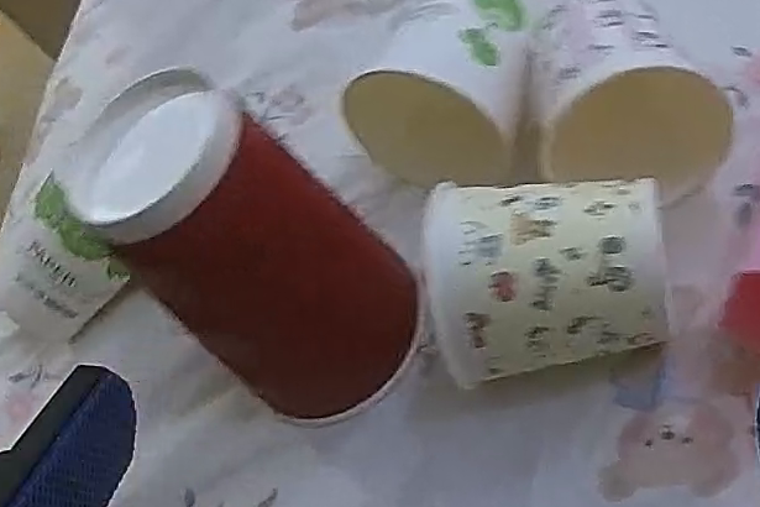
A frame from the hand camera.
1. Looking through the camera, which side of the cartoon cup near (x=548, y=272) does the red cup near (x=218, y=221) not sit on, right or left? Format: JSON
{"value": "right"}
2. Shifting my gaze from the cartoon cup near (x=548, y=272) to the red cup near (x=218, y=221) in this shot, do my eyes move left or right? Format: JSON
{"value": "left"}
